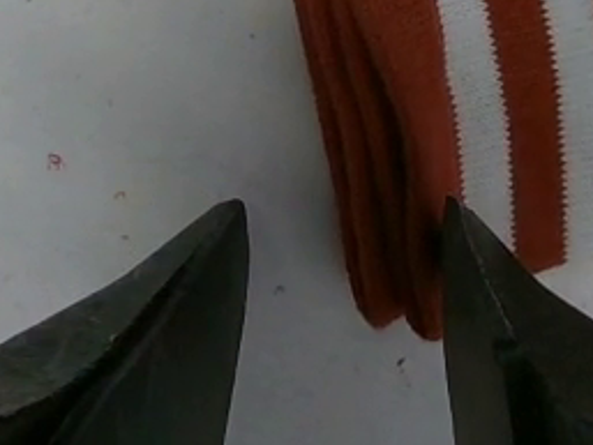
How far does the spot at pixel 314,58 lie from the point of view of this shot?

about 14.7 cm

How far does the folded red-striped cuff located at 483,100 lie from the point of view of this shot?

about 15.3 cm

How far does the spot at pixel 275,303 lie from the point of view of this shot?

about 16.5 cm

How far does the spot at pixel 287,298 lie from the point of view of this shot?

about 16.6 cm

